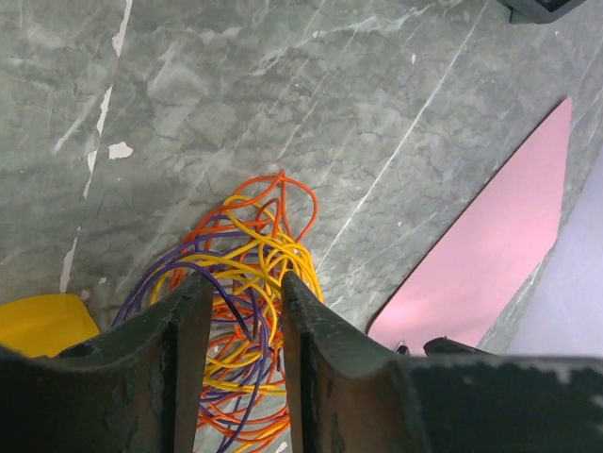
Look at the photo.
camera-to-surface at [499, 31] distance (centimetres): 30
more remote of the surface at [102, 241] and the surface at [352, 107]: surface at [352, 107]
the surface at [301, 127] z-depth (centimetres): 20
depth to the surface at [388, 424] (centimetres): 3
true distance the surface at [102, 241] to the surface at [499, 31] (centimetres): 30
